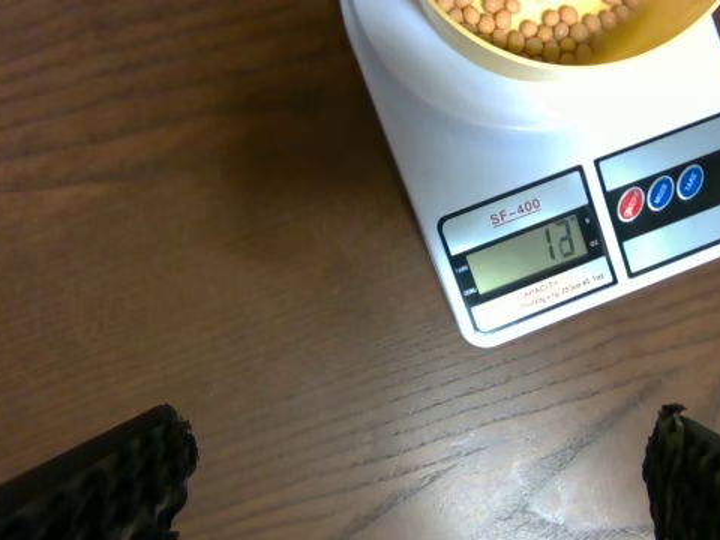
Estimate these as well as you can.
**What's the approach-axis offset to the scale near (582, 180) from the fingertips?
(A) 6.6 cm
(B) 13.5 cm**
(B)

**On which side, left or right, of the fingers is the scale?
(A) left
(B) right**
(B)

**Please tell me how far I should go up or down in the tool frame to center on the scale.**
up: 1.5 cm

